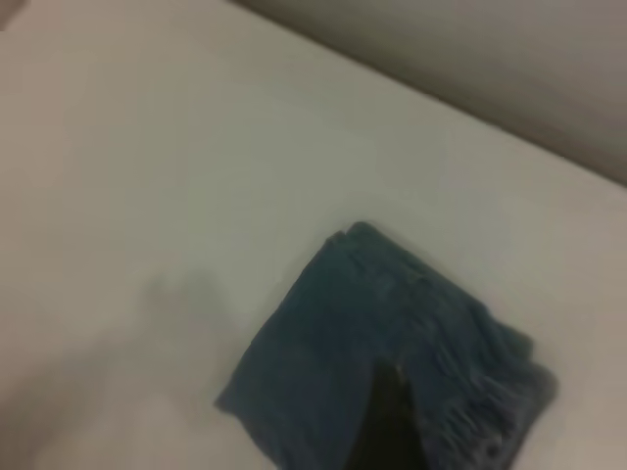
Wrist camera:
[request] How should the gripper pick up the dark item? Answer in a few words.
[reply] Pinch a raised fold and lift
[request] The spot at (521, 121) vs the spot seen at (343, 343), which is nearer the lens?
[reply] The spot seen at (343, 343) is the nearer one.
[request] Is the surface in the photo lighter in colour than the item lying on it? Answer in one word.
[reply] Yes
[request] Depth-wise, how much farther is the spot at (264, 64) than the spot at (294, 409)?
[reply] It's 18.9 centimetres deeper.
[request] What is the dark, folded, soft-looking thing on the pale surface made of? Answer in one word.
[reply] Fabric
